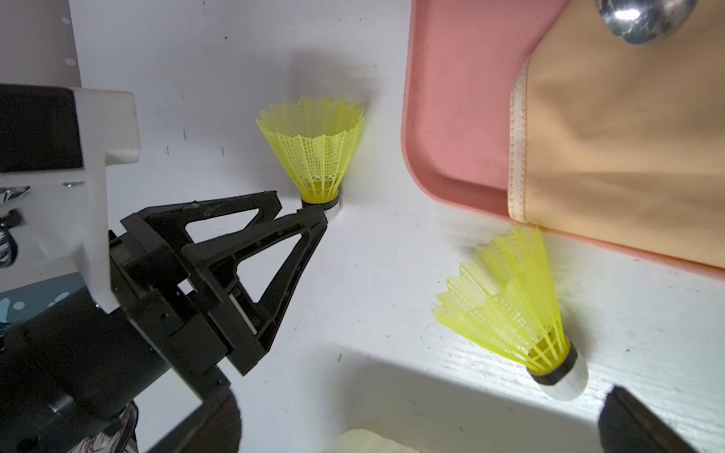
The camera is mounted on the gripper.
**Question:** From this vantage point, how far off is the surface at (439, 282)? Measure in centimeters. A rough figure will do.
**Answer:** 23 centimeters

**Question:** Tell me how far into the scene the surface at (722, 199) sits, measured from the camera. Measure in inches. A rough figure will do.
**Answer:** 5 inches

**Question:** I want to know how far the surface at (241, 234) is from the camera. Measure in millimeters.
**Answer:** 194 millimeters

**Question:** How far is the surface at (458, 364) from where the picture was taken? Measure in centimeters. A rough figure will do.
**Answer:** 23 centimeters

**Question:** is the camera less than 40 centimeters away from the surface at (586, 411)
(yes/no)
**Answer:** yes

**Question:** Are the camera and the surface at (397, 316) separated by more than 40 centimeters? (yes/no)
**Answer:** no

